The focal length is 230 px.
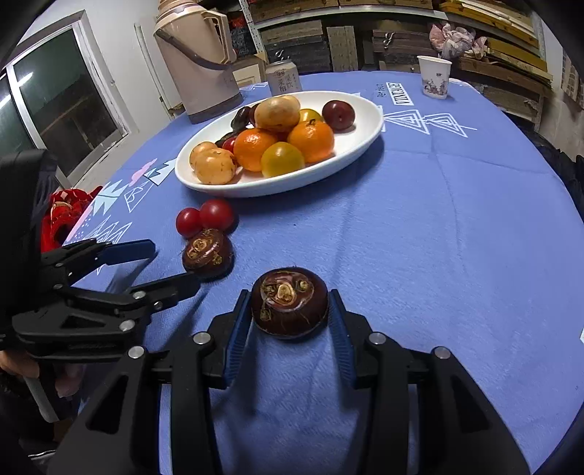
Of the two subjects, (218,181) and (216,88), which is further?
(216,88)

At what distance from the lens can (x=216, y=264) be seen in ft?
0.506

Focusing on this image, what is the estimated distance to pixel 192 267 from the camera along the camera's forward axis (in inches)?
6.02

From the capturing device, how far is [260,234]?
0.181m

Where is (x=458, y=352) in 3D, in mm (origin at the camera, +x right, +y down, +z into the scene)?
(95, 62, 87)

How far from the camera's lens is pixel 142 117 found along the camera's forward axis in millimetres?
1103

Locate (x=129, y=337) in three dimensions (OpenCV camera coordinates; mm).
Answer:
(-73, 44, 76)

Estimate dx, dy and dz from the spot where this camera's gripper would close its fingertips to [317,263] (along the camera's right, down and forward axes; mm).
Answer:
(18, -21, 21)

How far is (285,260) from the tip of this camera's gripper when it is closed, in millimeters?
37

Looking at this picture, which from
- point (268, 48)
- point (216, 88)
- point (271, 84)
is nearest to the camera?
point (271, 84)

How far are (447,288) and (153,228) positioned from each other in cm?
28.9

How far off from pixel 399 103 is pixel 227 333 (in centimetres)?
41.0

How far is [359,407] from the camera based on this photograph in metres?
0.086

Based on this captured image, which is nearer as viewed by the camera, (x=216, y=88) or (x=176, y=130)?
(x=216, y=88)

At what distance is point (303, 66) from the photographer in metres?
1.095

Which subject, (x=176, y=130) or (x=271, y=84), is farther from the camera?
(x=176, y=130)

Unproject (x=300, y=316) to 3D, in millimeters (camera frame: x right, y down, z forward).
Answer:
(6, 37, 104)

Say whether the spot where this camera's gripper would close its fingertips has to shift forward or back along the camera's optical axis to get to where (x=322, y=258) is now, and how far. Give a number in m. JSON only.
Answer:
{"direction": "forward", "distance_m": 0.022}

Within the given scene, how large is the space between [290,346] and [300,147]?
164 millimetres

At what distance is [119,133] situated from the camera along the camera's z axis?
1.057 m

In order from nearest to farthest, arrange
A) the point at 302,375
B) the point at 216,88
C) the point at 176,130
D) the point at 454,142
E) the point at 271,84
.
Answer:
1. the point at 302,375
2. the point at 454,142
3. the point at 271,84
4. the point at 216,88
5. the point at 176,130

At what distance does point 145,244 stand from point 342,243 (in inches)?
7.03

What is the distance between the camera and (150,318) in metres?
0.103

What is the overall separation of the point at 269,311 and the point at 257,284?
18 millimetres

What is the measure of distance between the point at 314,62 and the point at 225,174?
1357mm

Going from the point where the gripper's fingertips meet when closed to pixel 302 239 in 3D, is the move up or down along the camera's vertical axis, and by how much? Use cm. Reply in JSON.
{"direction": "up", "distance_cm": 3.7}

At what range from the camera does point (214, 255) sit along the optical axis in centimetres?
15.3
